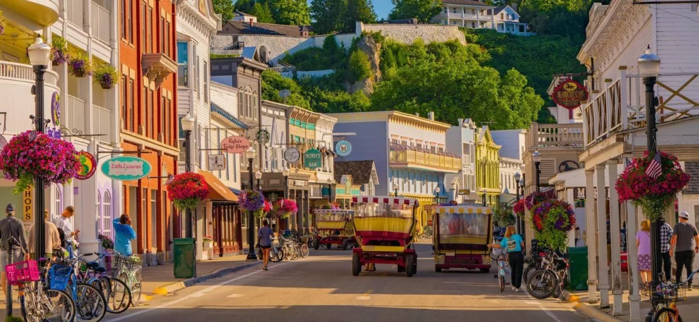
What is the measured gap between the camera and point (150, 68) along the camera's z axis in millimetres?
41375

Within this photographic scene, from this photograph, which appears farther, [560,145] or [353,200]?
[560,145]

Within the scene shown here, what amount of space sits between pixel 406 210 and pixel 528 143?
20.2m

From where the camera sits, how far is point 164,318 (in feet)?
65.0

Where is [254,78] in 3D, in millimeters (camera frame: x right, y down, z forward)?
(-5463, -4733, 69375)

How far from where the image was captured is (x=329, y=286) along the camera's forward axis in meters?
29.3

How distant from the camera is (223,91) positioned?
6253 cm

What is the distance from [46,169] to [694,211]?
58.3 ft

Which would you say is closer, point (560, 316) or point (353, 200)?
point (560, 316)

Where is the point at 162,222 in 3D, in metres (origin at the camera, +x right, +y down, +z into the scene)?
(-6.76, 2.22, 43.34)

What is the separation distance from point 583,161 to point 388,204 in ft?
40.6

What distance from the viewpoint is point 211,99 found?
60500 millimetres

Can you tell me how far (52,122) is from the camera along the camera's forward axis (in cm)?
2753

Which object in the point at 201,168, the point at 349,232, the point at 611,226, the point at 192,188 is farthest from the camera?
the point at 349,232

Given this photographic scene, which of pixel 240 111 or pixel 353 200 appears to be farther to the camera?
pixel 240 111

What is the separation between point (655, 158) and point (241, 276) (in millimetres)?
18974

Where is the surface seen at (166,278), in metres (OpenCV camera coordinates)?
(-4.74, 3.05, 31.19)

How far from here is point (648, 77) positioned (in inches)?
706

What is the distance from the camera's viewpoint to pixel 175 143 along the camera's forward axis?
46.7 metres

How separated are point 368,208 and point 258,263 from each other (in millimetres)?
8940

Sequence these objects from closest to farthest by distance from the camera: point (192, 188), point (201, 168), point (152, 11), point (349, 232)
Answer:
point (192, 188)
point (152, 11)
point (201, 168)
point (349, 232)

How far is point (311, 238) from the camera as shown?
70062 millimetres

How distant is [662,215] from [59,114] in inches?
635
